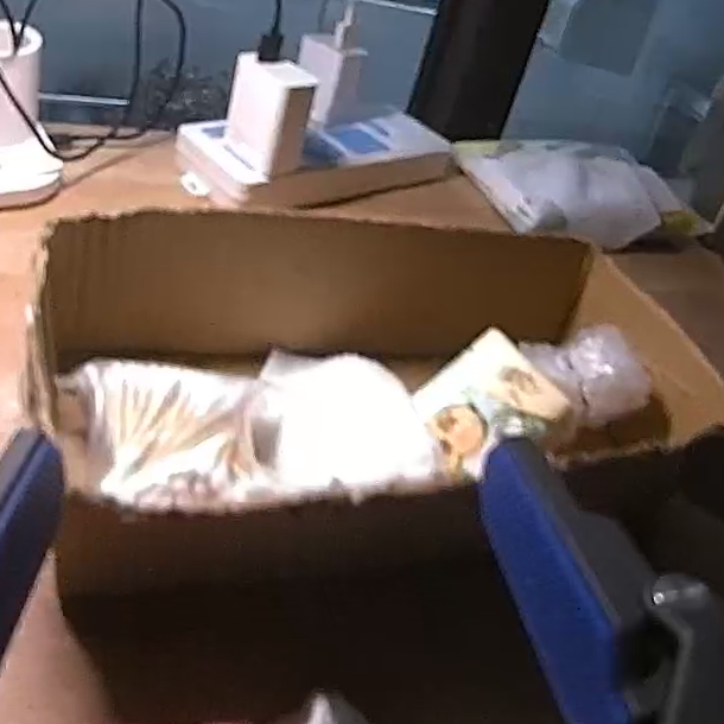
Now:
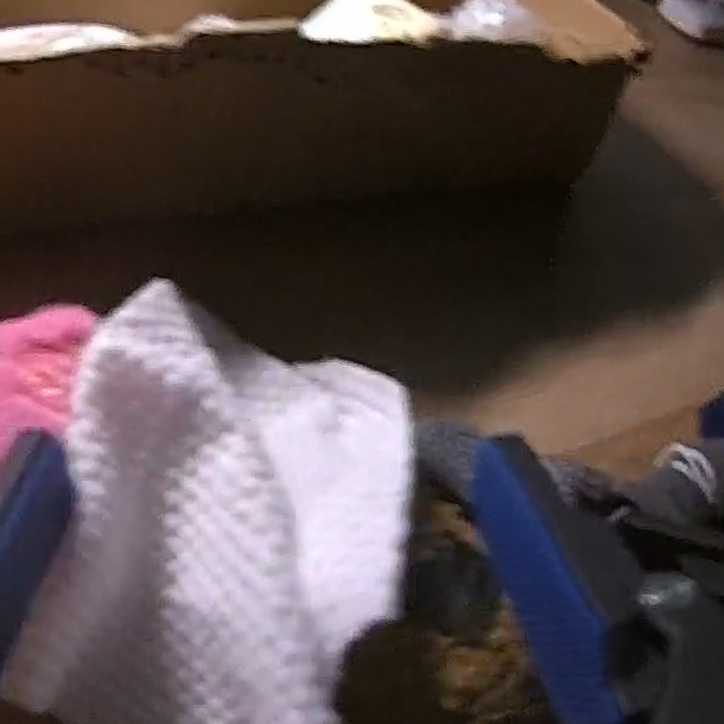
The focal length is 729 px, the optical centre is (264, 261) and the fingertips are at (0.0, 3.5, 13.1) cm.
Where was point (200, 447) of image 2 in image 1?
out of view
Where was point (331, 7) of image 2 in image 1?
[460, 365]
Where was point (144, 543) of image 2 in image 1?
out of view
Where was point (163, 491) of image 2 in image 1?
out of view
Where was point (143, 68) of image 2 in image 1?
[314, 511]
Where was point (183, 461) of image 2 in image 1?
out of view
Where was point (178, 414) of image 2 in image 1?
out of view
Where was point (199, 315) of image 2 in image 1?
out of view
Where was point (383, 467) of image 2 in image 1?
out of view
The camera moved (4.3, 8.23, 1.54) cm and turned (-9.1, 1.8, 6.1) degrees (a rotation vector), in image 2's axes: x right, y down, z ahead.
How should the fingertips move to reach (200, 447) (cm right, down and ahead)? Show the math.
Match in image 1: out of view, so can't triangulate
Estimated depth ≈ 13.3 cm
Right of the camera = (x − centre x) × depth / focal length = (200 − 264) × 13.3 / 729 = -1.2 cm
Down from the camera = (y − centre y) × depth / focal length = (447 − 261) × 13.3 / 729 = 3.4 cm
Offset = (right, down, depth) − fingertips = (-1.2, 3.4, 13.3) − (0.0, 3.5, 13.1) = (-1.2, -0.1, 0.2) cm
If I closed now, would that point be between the fingertips? yes
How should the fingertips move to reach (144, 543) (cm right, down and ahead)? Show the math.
Match in image 1: out of view, so can't triangulate
Estimated depth ≈ 12.1 cm
Right of the camera ≈ -2.1 cm
Down from the camera ≈ 5.0 cm
Offset = (right, down, depth) − fingertips = (-2.1, 5.0, 12.1) − (0.0, 3.5, 13.1) = (-2.1, 1.5, -1.0) cm
If I closed now, would that point be between the fingertips? maybe
